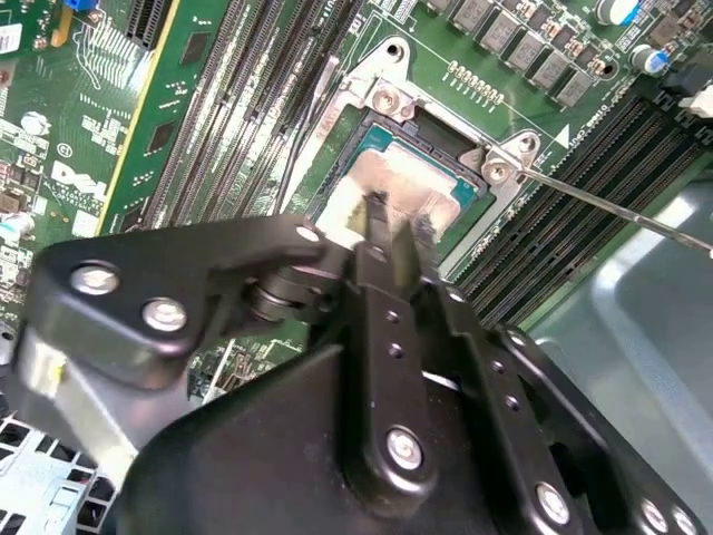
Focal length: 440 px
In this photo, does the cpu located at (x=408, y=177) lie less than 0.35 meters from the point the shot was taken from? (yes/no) Yes.
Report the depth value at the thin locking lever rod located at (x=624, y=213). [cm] Close to 11.2 centimeters.
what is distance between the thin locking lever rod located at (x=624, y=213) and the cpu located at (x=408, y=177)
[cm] About 6.7 centimeters apart.
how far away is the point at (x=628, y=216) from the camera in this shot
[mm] Estimated at 111 millimeters.
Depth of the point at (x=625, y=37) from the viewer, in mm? I'd estimate 135 millimeters.
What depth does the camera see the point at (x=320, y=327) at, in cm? Depth: 11.4 centimeters.
